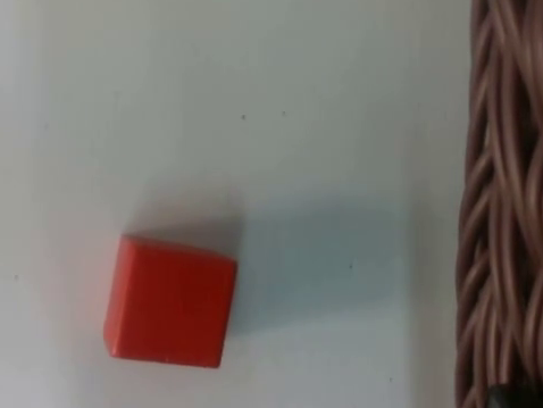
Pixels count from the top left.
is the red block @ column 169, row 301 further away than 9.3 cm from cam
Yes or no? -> Yes.
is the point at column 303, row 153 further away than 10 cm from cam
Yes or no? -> Yes.
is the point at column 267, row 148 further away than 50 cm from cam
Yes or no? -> No.
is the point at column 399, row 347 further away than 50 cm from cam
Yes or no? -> No.
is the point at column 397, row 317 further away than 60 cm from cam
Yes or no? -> No.
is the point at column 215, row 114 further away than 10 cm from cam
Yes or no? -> Yes.
